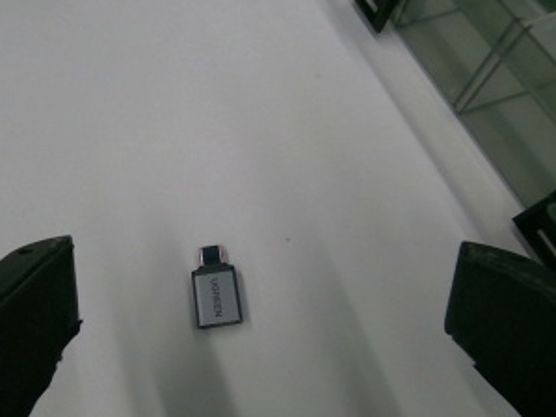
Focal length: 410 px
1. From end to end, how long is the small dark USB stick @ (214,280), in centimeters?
2.6 cm
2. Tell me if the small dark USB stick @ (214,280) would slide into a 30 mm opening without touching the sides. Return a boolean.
True
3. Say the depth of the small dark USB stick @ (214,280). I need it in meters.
0.129 m
